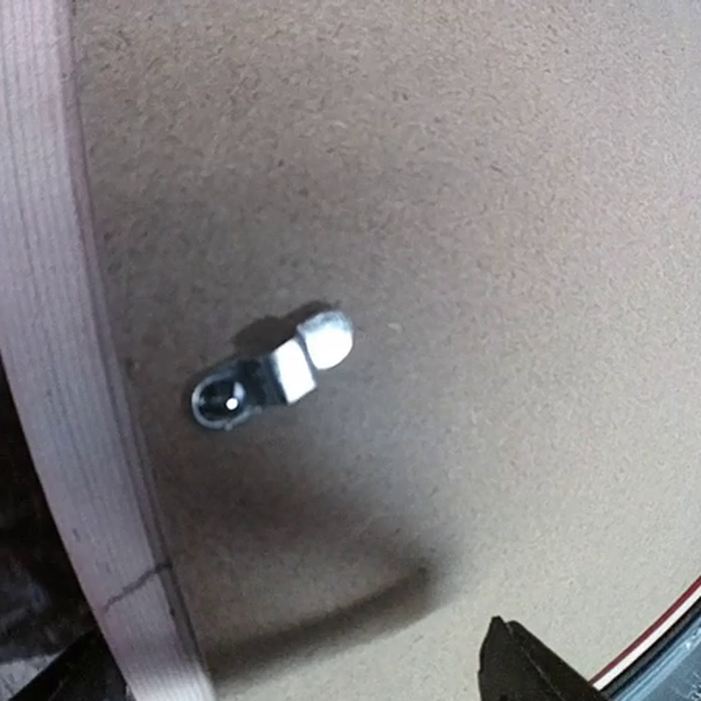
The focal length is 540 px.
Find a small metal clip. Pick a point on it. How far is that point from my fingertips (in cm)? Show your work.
Where the fingertips would meet: pixel (304, 659), depth ≈ 9.2 cm
Small metal clip: pixel (240, 388), depth ≈ 8.5 cm
Forward = object depth - fingertip depth = 8.5 - 9.2 = -0.7 cm
Right of the fingertips ≈ -1.1 cm
Down from the fingertips ≈ -5.2 cm
Total distance = √(forward² + right² + down²) = √((-0.7)² + (-1.1)² + (-5.2)²) = 5.4 cm
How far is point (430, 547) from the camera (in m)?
0.118
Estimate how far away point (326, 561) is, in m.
0.106
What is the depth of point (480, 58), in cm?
8.1
